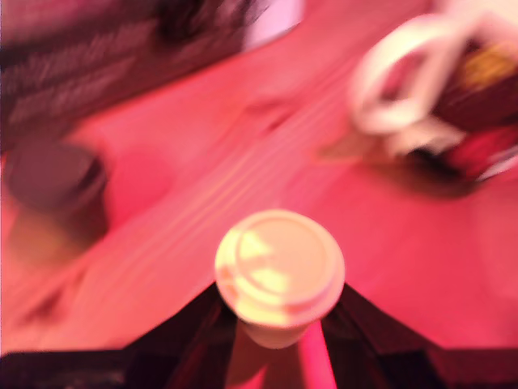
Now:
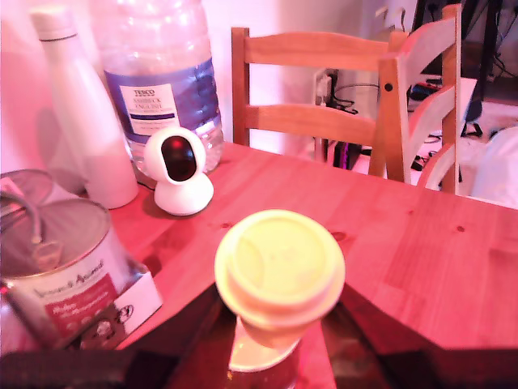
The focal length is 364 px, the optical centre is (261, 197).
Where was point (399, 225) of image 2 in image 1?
out of view
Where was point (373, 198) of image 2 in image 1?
out of view
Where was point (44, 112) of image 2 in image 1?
out of view
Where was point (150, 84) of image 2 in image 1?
out of view
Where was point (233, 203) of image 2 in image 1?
out of view
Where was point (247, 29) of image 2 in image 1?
out of view
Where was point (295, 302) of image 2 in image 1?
moved
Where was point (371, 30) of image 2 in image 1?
out of view
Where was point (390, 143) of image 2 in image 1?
out of view
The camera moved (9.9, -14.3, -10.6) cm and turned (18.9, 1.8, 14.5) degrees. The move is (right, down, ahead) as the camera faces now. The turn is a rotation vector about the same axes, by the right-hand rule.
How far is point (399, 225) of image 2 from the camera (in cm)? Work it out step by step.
Same point in image 1: out of view, so can't triangulate
Depth ≈ 46.8 cm
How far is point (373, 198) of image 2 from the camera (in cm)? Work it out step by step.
Same point in image 1: out of view, so can't triangulate
Depth ≈ 51.8 cm
